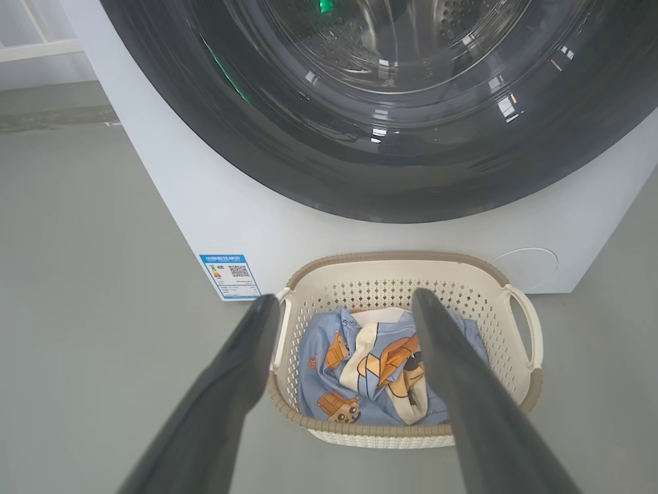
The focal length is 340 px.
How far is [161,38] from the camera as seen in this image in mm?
270

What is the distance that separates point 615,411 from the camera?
0.400m

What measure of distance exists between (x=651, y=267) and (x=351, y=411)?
1.896 feet

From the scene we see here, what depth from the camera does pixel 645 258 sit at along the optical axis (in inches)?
21.84

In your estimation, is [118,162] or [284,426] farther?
[118,162]

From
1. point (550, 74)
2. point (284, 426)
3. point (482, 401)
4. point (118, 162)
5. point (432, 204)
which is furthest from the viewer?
point (118, 162)

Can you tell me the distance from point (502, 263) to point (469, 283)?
6.7 centimetres

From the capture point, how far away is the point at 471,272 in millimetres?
434

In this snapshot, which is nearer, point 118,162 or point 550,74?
point 550,74

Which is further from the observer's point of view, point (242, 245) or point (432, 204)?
point (242, 245)

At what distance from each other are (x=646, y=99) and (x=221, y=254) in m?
0.488

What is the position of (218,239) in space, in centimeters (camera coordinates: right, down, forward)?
(-14.5, -1.0, 46.3)

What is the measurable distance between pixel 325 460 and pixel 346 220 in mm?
289

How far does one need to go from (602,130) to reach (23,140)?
1426 millimetres

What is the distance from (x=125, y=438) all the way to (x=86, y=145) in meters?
0.876

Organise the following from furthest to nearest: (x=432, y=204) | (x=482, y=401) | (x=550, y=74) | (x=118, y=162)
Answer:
(x=118, y=162), (x=432, y=204), (x=550, y=74), (x=482, y=401)

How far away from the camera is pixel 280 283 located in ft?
1.724

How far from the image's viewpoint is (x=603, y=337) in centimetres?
46.8

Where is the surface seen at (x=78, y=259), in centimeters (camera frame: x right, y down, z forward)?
(-48.7, 2.5, 68.9)

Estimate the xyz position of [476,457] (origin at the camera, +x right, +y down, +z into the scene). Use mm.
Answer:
(28, 40, 63)

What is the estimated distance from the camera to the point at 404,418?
37.6 centimetres

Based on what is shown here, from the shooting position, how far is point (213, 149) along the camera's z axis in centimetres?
36.3

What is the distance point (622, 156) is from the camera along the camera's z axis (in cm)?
32.8
